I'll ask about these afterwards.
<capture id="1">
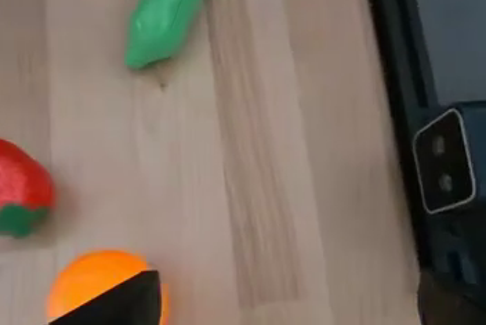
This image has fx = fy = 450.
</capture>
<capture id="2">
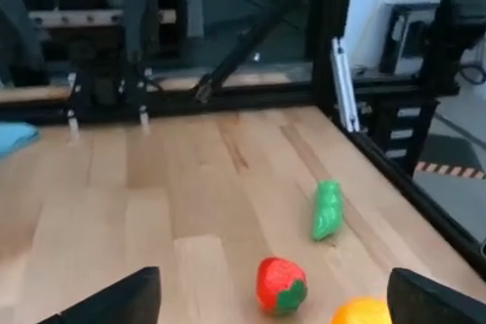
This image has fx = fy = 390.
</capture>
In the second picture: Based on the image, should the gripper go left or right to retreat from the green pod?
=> left
